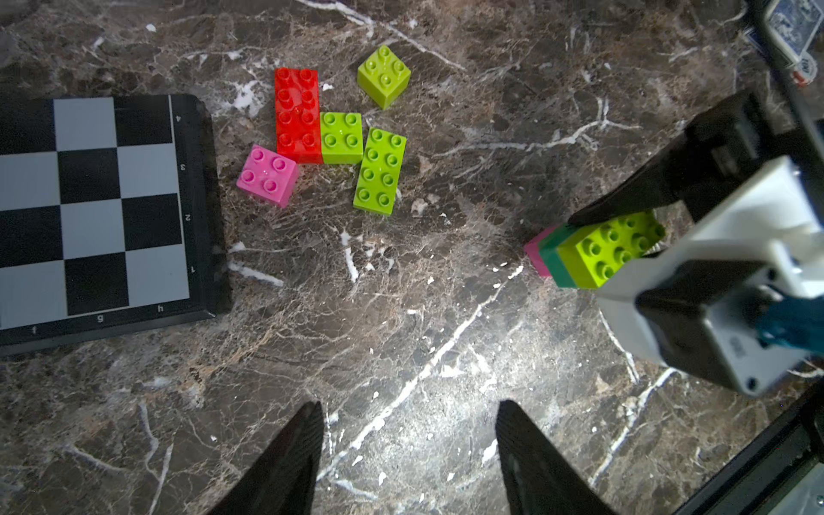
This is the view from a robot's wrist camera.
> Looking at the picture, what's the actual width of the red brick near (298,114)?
1.2 inches
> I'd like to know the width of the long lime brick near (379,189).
1.3 inches
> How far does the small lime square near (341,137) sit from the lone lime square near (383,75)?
2.3 inches
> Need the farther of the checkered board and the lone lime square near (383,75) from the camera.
the lone lime square
